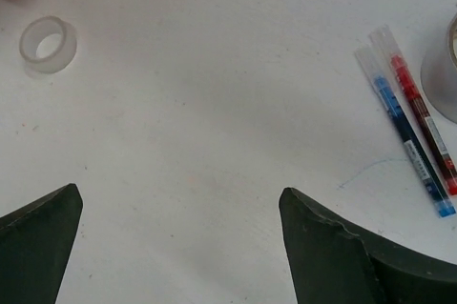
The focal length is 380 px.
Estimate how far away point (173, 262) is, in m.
0.283
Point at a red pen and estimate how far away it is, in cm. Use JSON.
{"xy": [382, 37], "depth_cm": 29.7}
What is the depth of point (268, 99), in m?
0.307
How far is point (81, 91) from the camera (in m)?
0.344
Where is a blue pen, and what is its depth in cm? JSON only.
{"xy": [364, 54], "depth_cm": 30.0}
